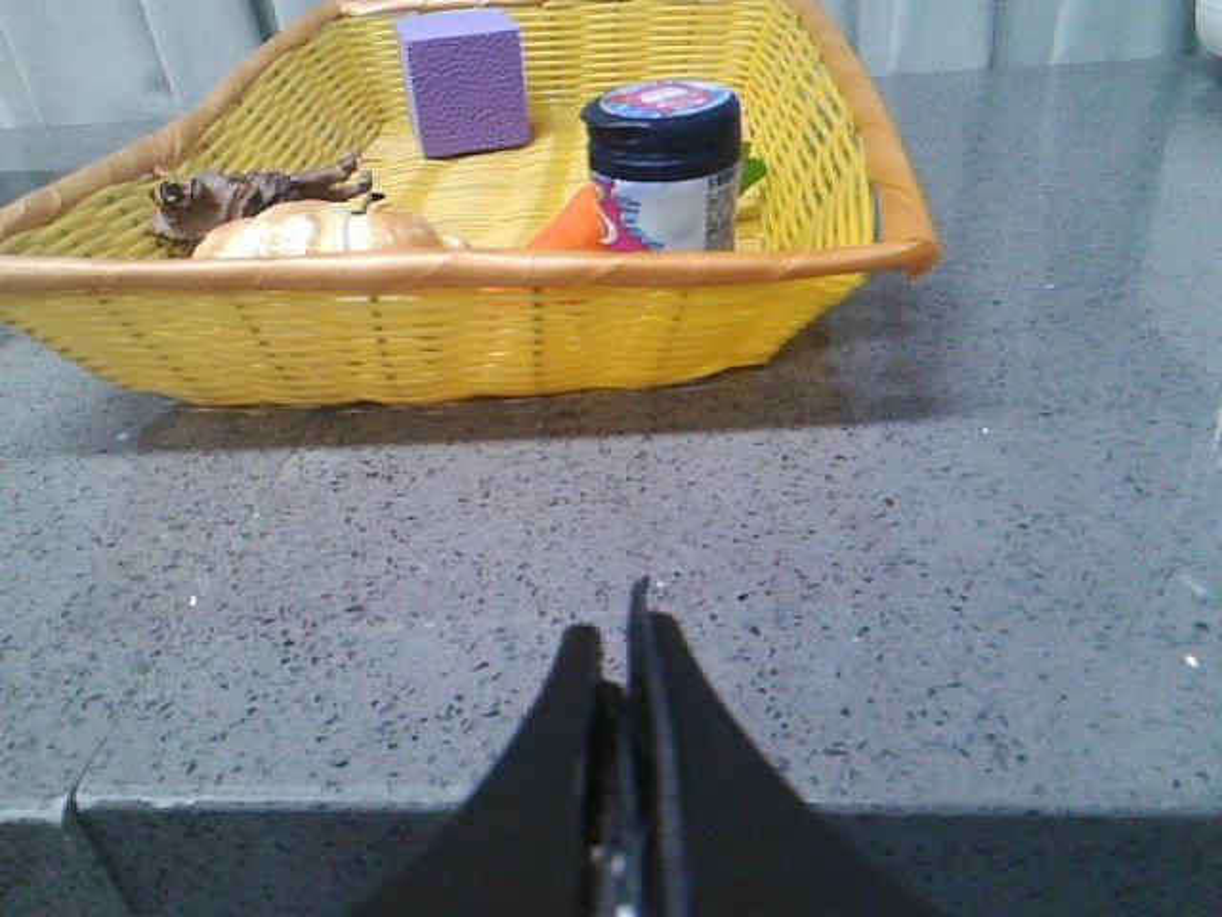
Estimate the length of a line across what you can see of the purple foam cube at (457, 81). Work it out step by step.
True span ≈ 6.2 cm
Edges: (406, 89), (522, 73)
Span in the image = sqrt((522 - 406)^2 + (89 - 73)^2) = 117 px
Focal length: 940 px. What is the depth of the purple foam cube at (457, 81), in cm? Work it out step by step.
Distance from the camera = focal length * true span / span in the image = 940 * 6.2 / 117 = 49.8 cm
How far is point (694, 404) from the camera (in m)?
0.302
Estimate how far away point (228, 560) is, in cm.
25.1
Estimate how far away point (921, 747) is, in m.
0.186
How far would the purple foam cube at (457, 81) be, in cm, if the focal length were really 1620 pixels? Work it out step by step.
Distance from the camera = focal length * true span / span in the image = 1620 * 6.2 / 117 = 85.8 cm
